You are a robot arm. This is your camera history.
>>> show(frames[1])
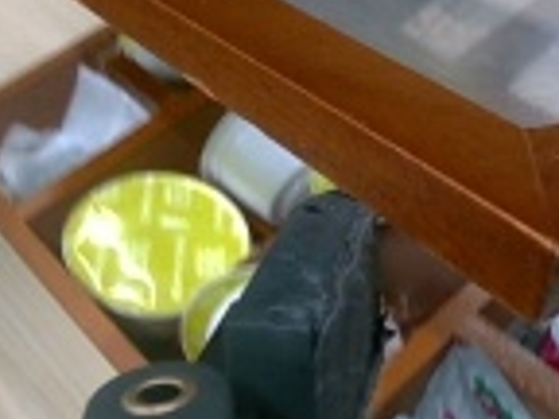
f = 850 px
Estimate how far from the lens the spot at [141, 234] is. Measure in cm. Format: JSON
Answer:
{"value_cm": 26.9}
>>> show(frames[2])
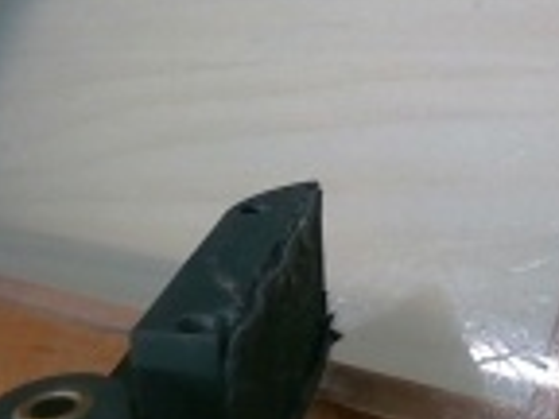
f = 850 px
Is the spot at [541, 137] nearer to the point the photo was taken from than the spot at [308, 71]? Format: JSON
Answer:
{"value": true}
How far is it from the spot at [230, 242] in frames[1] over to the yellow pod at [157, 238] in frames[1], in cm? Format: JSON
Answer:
{"value_cm": 2.1}
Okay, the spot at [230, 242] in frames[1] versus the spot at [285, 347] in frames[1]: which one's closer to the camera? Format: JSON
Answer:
{"value": "spot at [285, 347] in frames[1]"}
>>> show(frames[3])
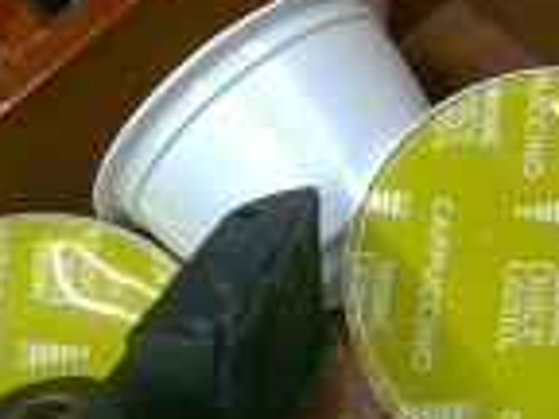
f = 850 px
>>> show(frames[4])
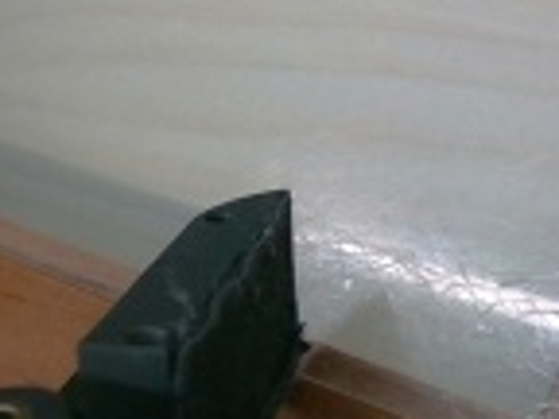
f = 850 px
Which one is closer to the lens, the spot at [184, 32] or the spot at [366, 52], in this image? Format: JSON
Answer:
{"value": "spot at [366, 52]"}
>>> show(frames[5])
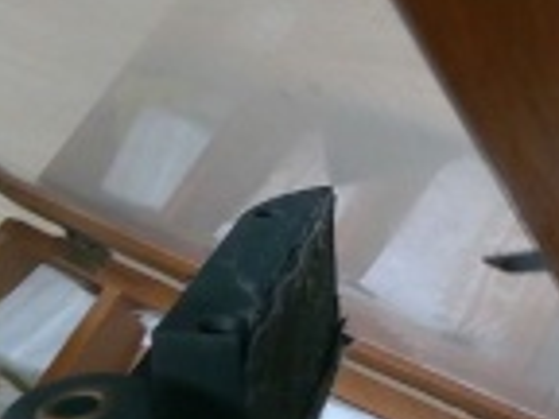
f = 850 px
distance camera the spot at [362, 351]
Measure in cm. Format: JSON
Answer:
{"value_cm": 20.7}
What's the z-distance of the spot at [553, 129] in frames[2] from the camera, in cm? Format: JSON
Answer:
{"value_cm": 14.8}
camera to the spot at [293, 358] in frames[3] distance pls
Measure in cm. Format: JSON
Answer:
{"value_cm": 8.7}
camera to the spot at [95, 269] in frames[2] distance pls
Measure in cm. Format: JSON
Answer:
{"value_cm": 21.5}
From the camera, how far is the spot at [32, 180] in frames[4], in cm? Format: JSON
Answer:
{"value_cm": 20.7}
